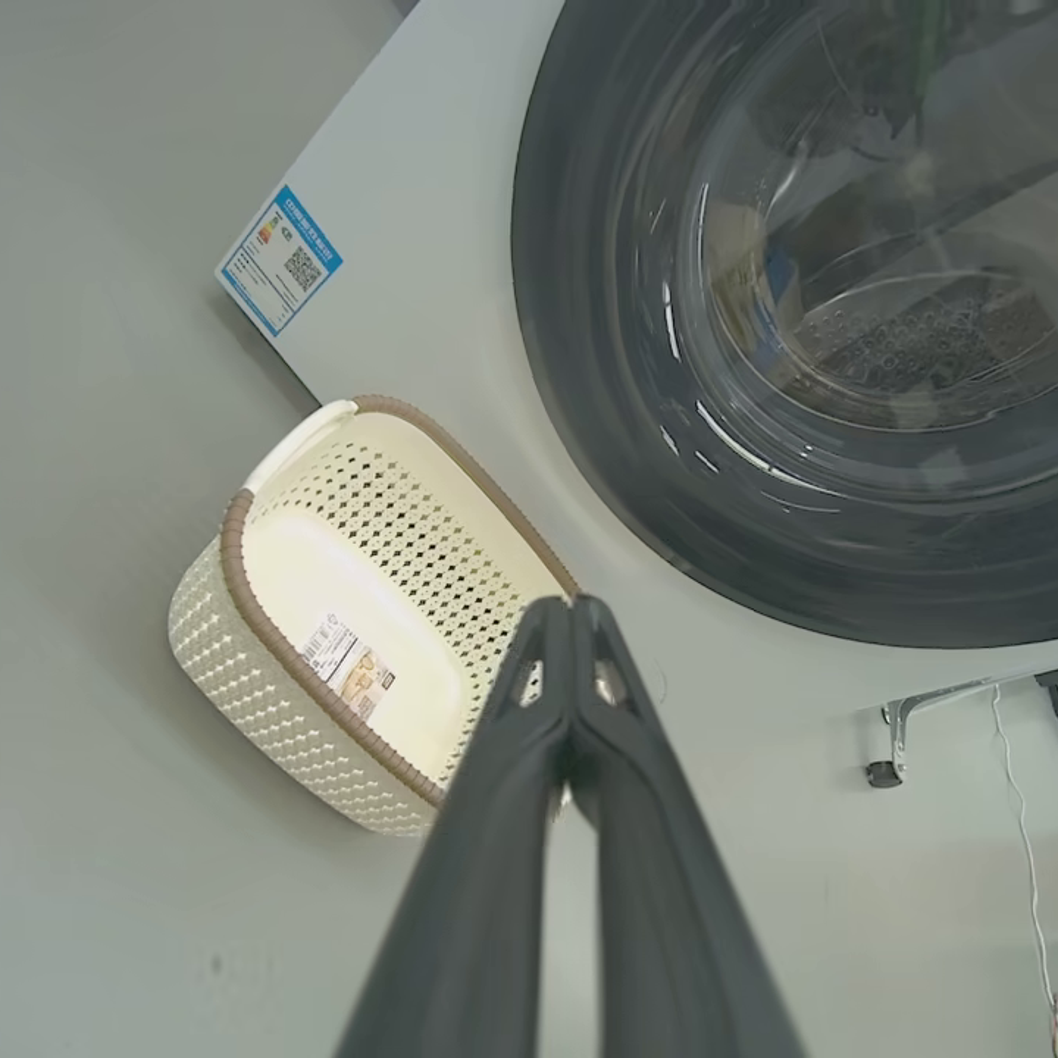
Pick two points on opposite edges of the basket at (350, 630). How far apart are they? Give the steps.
True span ≈ 25.0 cm
Endpoints: (269, 756), (466, 454)
Span in pixels = sqrt((466 - 269)^2 + (756 - 454)^2) = 361 px
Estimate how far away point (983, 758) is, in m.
2.018
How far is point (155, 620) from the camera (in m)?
0.478
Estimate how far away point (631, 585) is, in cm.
60.2
